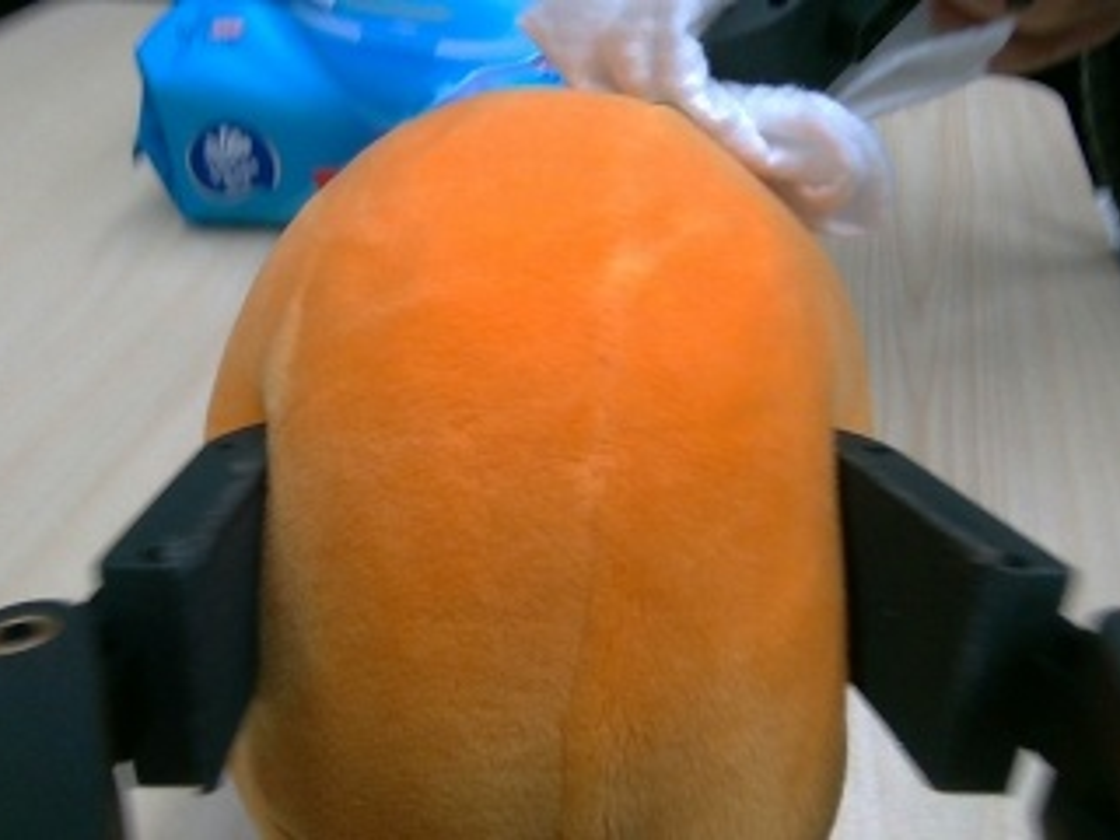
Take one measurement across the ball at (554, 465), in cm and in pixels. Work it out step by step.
Actual size ≈ 6.0 cm
Opposite edges: (267, 465), (831, 465)
Size in the image = 831 - 267 = 564 px
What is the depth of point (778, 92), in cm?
10.7
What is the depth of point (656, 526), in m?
0.070
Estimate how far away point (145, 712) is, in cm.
6.6
